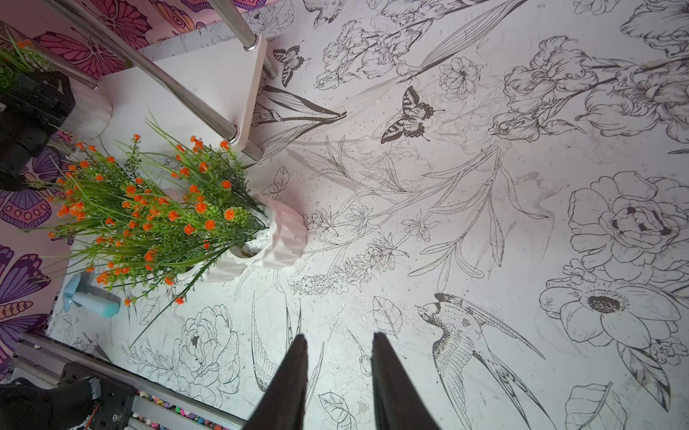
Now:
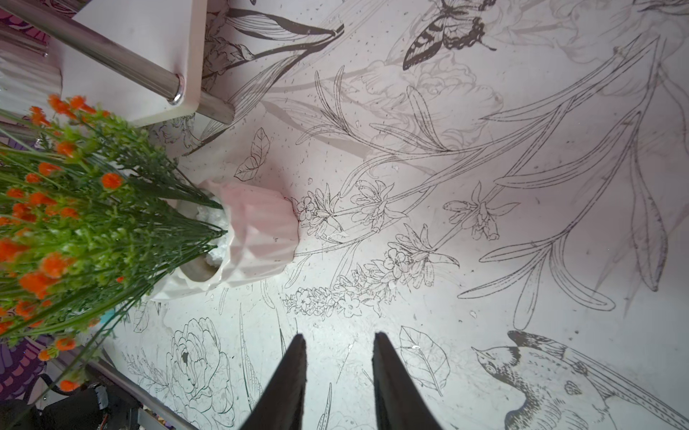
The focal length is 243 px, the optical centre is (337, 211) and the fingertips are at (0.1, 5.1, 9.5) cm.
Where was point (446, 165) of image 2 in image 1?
[403, 199]
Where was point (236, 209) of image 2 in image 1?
[277, 212]
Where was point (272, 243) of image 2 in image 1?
[293, 239]
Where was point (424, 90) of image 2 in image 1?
[392, 156]
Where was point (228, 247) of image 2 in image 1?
[271, 235]
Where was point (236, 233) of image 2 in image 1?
[277, 227]
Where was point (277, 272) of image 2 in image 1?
[289, 264]
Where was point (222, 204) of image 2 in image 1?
[266, 209]
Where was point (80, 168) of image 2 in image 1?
[209, 177]
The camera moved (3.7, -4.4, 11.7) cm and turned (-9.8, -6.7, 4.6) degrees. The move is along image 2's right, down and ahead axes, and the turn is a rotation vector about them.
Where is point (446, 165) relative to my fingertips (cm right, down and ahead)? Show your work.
In image 1: (403, 199)
Lens distortion: small
Corrected for the turn = (403, 199) rotated by (9.8, 6.7, -4.6) degrees = (434, 148)
Disparity in y = 148 − 165 = -17 px
Pixels from centre = 148 − 211 = -63 px
Depth = (focal length × move down − pixels from centre × move ahead) ÷ disparity = (243 × (-4.4) − (-63) × 11.7) ÷ (-17) = (-1069.2 − (-737.1)) ÷ (-17) = -332.1 ÷ (-17) = 19.5 cm
Right of the camera ≈ 8.8 cm
Down from the camera ≈ -3.4 cm
Offset = (right, down, depth) − fingertips = (8.8, -3.4, 19.5) − (0.1, 5.1, 9.5) = (8.7, -8.5, 10.0) cm
Is that point where the fingertips would close? no
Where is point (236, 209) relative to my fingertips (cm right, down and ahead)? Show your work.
In image 1: (277, 212)
Lens distortion: small
Corrected for the turn = (277, 212) rotated by (9.8, 6.7, -4.6) degrees = (305, 174)
Disparity in x = 305 − 236 = 69 px
Pixels from centre = 305 − 337 = -32 px
Depth = (focal length × move right − pixels from centre × move ahead) ÷ disparity = (243 × 3.7 − (-32) × 11.7) ÷ 69 = (899.1 − (-374.4)) ÷ 69 = 1273.5 ÷ 69 = 18.5 cm
Right of the camera = (x − centre x) × depth ÷ focal length = (236 − 337) × 18.5 ÷ 243 = -7.7 cm
Down from the camera = (y − centre y) × depth ÷ focal length = (209 − 211) × 18.5 ÷ 243 = -0.2 cm
Offset = (right, down, depth) − fingertips = (-7.7, -0.2, 18.5) − (0.1, 5.1, 9.5) = (-7.8, -5.3, 9.0) cm
Is that point where the fingertips would close? no
